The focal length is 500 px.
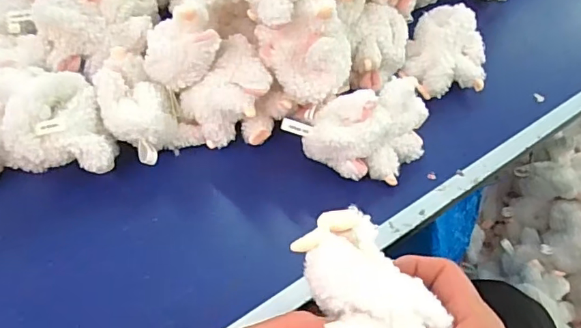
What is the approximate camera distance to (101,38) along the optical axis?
1.677 ft

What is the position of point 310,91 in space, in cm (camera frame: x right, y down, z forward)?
(1.9, -6.8, 47.2)

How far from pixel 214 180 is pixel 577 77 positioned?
0.463 metres

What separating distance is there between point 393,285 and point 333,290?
4.3cm

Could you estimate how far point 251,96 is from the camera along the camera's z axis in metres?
0.460

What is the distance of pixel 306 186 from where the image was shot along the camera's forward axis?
47.6 centimetres

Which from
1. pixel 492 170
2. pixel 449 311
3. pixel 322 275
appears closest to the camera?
pixel 322 275

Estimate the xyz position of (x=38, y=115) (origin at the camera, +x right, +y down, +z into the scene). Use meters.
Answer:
(-0.214, -0.041, 0.420)

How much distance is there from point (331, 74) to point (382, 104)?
0.055 m

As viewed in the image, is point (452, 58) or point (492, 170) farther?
point (452, 58)

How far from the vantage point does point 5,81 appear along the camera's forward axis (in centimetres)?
42.9

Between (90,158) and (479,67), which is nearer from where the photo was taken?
(90,158)

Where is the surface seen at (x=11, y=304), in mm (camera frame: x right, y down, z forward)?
(-213, 107, 380)

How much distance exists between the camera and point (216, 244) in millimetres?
429

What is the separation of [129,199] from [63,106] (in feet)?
0.331

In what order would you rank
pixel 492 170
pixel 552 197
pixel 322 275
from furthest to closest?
1. pixel 552 197
2. pixel 492 170
3. pixel 322 275

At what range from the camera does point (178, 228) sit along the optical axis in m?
0.438

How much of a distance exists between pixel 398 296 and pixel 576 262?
25.51 inches

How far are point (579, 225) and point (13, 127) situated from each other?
78.9 centimetres

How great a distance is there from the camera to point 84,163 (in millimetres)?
435

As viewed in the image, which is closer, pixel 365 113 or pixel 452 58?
pixel 365 113

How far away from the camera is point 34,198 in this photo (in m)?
0.448

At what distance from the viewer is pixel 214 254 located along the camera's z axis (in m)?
0.422
